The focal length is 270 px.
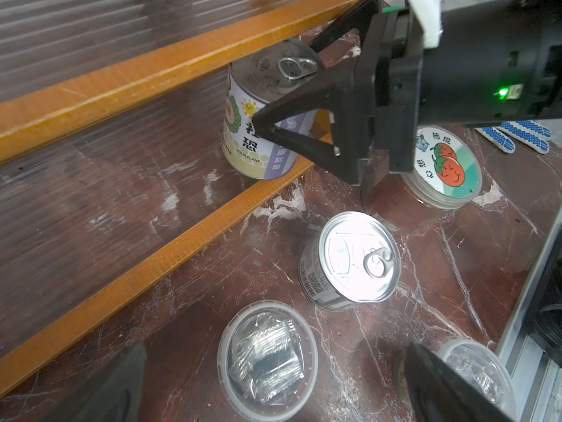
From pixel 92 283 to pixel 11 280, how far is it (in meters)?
0.061

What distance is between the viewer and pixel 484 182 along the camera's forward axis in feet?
1.293

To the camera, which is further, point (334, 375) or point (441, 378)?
point (334, 375)

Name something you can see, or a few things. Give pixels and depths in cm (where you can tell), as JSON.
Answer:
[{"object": "labelled tin", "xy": [255, 152], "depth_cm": 21.4}, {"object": "clear cup", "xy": [267, 361]}]

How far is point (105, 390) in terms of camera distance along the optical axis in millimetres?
74

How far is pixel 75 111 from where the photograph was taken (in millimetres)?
112

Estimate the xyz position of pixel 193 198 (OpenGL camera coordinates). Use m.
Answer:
(-0.092, 0.013, -0.277)

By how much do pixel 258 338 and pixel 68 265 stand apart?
17.8cm

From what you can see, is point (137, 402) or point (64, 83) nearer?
point (137, 402)

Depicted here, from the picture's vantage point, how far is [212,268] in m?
0.255

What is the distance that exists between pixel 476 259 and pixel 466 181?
12.8 cm

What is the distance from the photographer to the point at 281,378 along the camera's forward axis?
0.591ft

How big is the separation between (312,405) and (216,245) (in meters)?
0.158

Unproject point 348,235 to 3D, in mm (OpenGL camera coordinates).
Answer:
(59, -20, -237)

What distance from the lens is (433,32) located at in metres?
0.127

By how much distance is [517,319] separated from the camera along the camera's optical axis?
31.5 cm

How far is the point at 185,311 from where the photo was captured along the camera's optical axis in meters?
0.235
